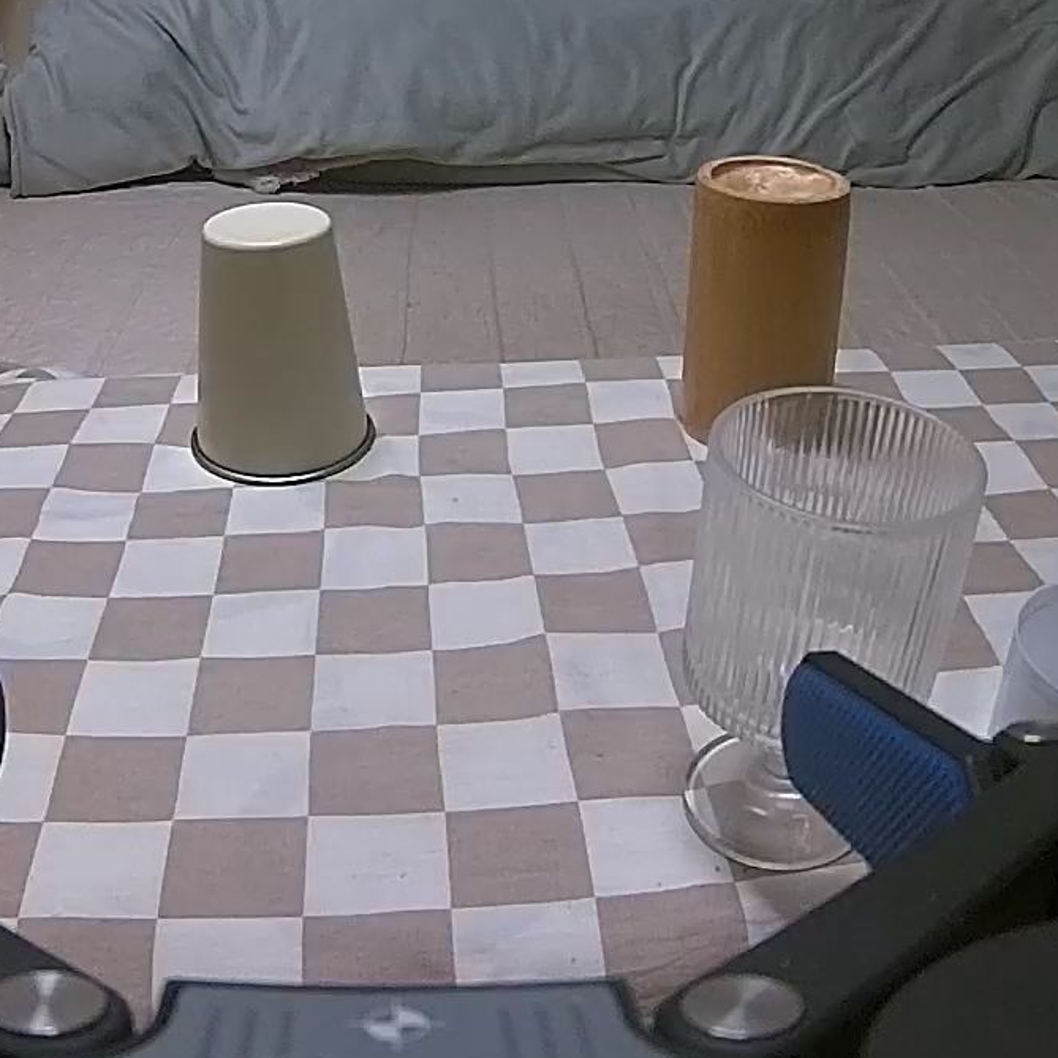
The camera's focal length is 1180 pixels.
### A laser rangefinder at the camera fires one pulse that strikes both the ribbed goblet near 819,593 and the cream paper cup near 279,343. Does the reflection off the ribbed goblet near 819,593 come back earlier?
Yes

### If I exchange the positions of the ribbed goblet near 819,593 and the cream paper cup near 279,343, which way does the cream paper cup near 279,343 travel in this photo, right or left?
Right

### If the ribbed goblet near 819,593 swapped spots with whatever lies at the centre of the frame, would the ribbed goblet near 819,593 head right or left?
Left

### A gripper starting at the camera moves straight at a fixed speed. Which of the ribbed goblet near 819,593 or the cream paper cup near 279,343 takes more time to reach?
The cream paper cup

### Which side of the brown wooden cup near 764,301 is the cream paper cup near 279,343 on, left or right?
Left

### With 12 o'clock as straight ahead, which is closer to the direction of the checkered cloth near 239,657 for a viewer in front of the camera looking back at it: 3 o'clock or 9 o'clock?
3 o'clock

